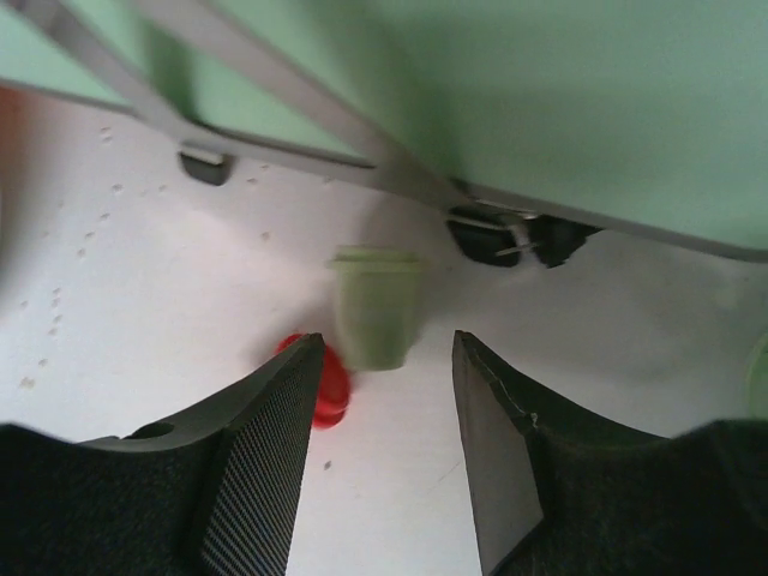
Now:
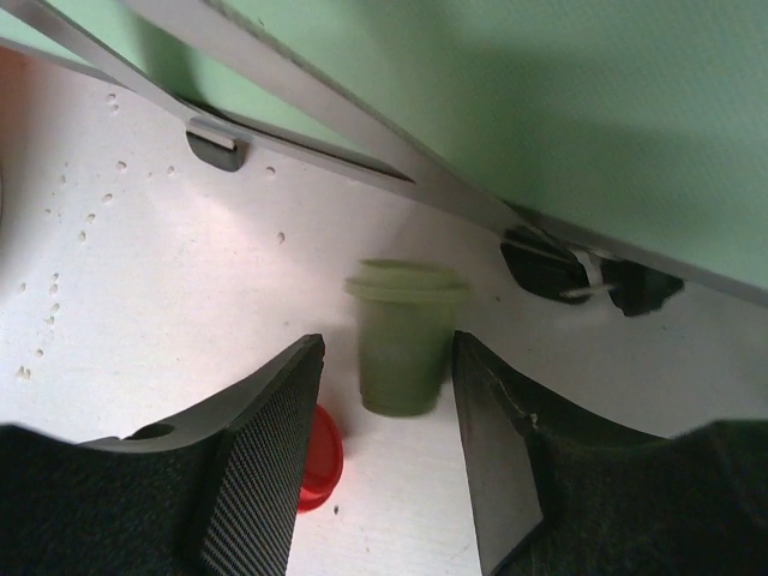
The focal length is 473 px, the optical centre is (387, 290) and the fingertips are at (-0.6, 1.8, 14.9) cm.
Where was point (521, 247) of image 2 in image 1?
[463, 222]
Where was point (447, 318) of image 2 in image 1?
[412, 285]
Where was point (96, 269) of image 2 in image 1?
[95, 281]
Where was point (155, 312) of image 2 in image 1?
[152, 314]
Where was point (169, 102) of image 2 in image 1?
[168, 120]
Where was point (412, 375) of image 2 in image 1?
[387, 334]
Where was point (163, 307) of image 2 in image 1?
[160, 309]
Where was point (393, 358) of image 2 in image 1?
[370, 321]
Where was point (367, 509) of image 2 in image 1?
[354, 462]
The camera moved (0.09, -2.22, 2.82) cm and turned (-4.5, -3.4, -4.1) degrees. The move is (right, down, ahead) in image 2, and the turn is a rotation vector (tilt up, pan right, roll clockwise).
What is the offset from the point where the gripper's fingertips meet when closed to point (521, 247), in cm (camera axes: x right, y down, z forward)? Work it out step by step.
Match in image 1: (463, 222)
Lens distortion: small
Without the rotation = (463, 222) rotated by (4.5, 3.4, 4.1) degrees = (500, 189)
Parallax in y = 189 - 247 = -58 px
Pixels from centre = 189 - 290 = -101 px
Depth = (focal length × move down - pixels from centre × move ahead) / parallax = (473 × (-2.22) - (-101) × 2.82) / (-58) = (-1050.06 - (-284.82)) / (-58) = -765.24 / (-58) = 13.2 cm
Right of the camera = (x - centre x) × depth / focal length = (521 - 387) × 13.2 / 473 = 3.7 cm
Down from the camera = (y - centre y) × depth / focal length = (247 - 290) × 13.2 / 473 = -1.2 cm
From the fingertips = (right, down, depth) - fingertips = (3.7, -1.2, 13.2) - (-0.6, 1.8, 14.9) = (4.3, -3.0, -1.7) cm
If I closed now, would that point be between the fingertips? no
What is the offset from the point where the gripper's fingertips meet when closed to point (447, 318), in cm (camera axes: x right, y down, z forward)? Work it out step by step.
Match in image 1: (412, 285)
Lens distortion: small
Without the rotation = (412, 285) rotated by (4.5, 3.4, 4.1) degrees = (442, 250)
Parallax in y = 250 - 318 = -68 px
Pixels from centre = 250 - 290 = -40 px
Depth = (focal length × move down - pixels from centre × move ahead) / parallax = (473 × (-2.22) - (-40) × 2.82) / (-68) = (-1050.06 - (-112.8)) / (-68) = -937.26 / (-68) = 13.8 cm
Right of the camera = (x - centre x) × depth / focal length = (447 - 387) × 13.8 / 473 = 1.8 cm
Down from the camera = (y - centre y) × depth / focal length = (318 - 290) × 13.8 / 473 = 0.8 cm
From the fingertips = (right, down, depth) - fingertips = (1.8, 0.8, 13.8) - (-0.6, 1.8, 14.9) = (2.4, -1.0, -1.1) cm
If I closed now, would that point be between the fingertips? maybe
